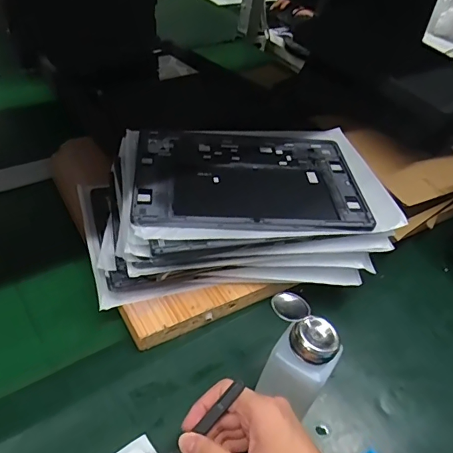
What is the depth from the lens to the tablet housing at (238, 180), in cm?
51.3
